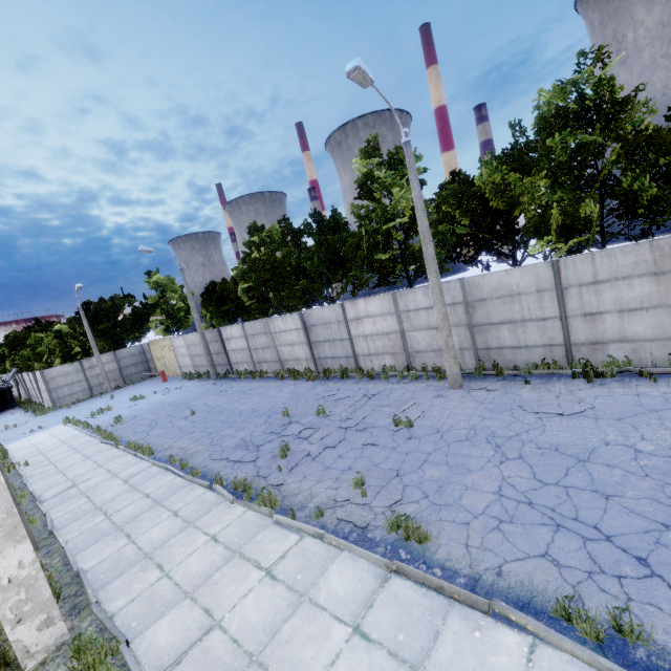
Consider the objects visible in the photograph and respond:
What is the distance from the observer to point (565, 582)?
14.9ft

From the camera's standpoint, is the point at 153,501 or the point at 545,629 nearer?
the point at 545,629

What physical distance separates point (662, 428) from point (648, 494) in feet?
8.02

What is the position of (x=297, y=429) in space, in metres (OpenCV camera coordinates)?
(-1.36, 3.33, 11.90)

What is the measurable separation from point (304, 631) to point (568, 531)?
4.30 metres

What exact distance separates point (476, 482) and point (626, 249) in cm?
803

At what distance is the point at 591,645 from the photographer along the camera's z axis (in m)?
3.79

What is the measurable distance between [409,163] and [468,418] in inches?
327

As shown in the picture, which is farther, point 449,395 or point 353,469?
point 449,395

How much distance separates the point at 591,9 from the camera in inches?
2295

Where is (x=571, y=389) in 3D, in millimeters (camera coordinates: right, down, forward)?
(6959, 1589, 9875)

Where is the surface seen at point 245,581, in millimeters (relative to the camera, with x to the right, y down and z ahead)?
(-1576, 4322, 5898)

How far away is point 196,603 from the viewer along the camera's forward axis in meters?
5.70

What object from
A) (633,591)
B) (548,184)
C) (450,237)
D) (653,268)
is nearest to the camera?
(633,591)

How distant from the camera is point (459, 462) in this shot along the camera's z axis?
773 cm

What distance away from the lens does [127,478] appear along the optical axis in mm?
11469

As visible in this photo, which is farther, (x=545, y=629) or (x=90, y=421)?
(x=90, y=421)

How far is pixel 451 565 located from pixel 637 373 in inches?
345

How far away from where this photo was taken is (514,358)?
484 inches

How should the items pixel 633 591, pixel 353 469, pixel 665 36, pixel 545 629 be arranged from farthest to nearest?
pixel 665 36 → pixel 353 469 → pixel 633 591 → pixel 545 629

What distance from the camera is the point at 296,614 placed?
504 cm

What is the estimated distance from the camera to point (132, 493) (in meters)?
10.3

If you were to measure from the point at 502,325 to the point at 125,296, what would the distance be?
126ft
